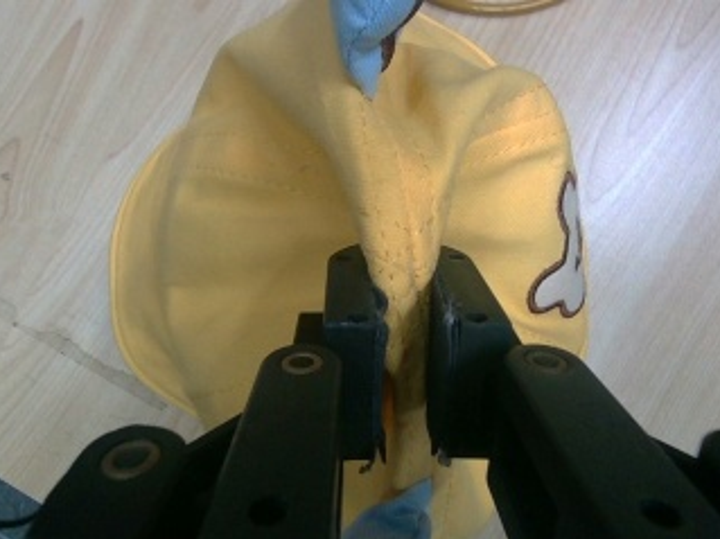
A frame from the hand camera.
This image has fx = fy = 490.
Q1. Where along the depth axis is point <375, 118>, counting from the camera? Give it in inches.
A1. 3.8 inches

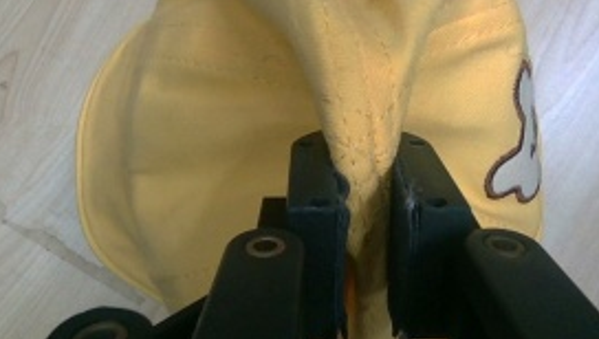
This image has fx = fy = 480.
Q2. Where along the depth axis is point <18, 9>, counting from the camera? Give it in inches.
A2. 11.1 inches

